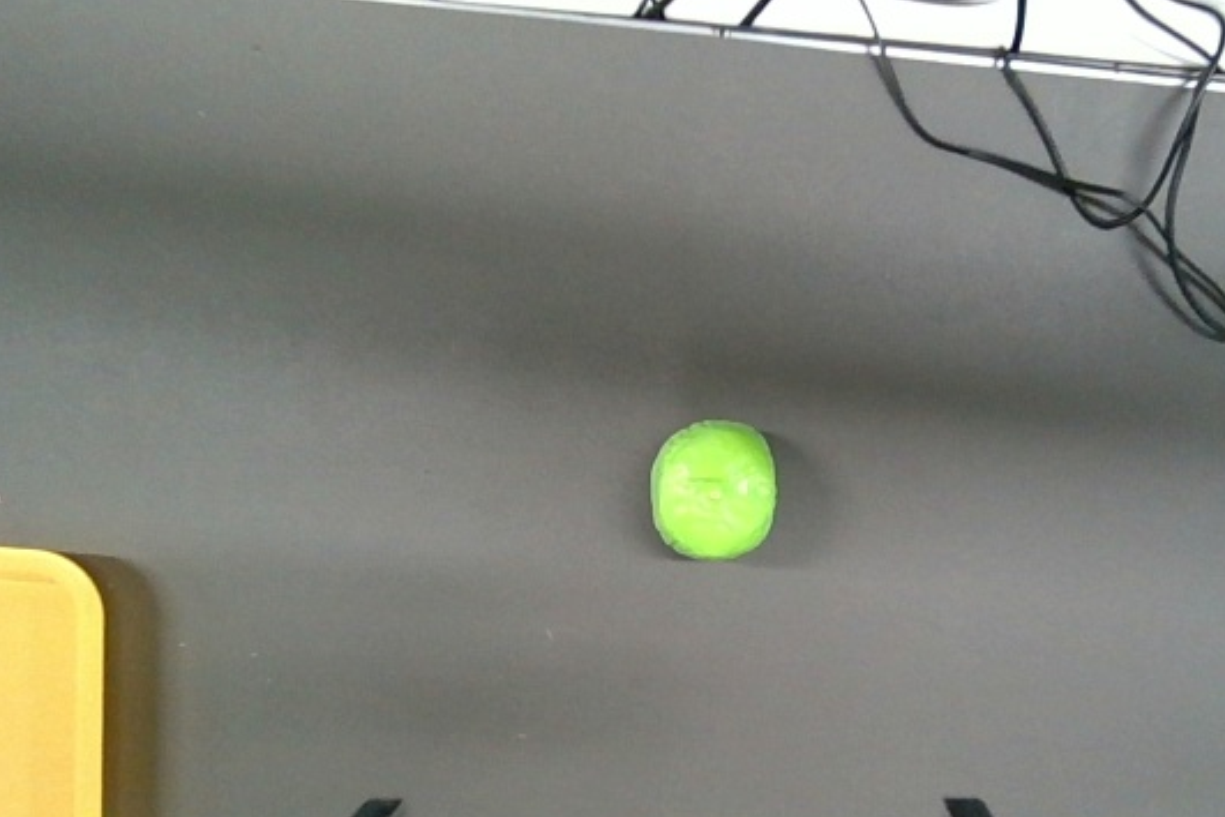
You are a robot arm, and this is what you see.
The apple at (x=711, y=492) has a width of 6.4 cm.
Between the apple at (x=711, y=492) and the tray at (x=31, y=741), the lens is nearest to the apple.
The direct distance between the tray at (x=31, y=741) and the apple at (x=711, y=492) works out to 43.9 cm.
